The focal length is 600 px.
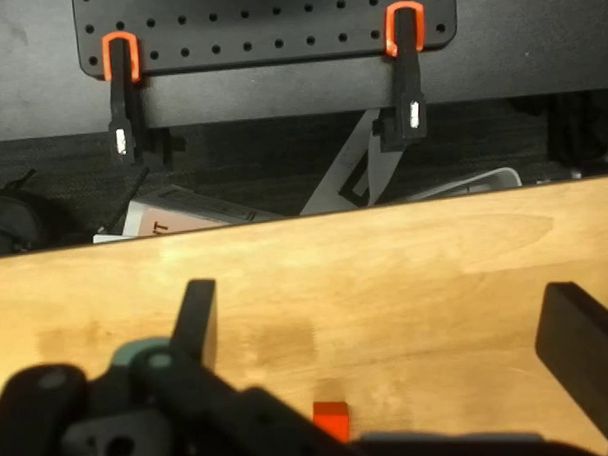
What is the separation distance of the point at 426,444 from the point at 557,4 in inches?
20.40

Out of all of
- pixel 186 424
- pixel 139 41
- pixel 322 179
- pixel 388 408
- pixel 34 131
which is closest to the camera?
pixel 186 424

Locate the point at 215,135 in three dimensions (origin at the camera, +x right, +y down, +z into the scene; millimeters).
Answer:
(-196, -205, 1330)

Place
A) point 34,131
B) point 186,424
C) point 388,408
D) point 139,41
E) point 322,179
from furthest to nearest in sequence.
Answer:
point 322,179 > point 388,408 > point 34,131 > point 139,41 > point 186,424

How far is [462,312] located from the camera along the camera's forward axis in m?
0.562

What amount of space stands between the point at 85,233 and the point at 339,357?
96.2 cm

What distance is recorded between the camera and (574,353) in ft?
0.482

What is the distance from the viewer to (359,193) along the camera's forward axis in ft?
4.396

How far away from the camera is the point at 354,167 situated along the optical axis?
1335mm

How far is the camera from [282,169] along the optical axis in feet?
4.402

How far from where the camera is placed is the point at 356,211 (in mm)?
546

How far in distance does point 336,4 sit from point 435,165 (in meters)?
0.864

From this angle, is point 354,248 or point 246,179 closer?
point 354,248

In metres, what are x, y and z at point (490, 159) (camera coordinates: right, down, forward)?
(0.400, -0.148, 1.330)

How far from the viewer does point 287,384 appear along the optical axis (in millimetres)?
575

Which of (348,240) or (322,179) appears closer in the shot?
(348,240)

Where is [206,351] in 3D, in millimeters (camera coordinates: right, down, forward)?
(-21, 27, 128)

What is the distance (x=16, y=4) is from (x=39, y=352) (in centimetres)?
32.2

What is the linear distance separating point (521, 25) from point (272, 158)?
851 mm

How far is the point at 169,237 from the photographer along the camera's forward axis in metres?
0.554

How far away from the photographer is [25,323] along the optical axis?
56.9 cm

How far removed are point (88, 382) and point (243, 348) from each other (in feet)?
1.536
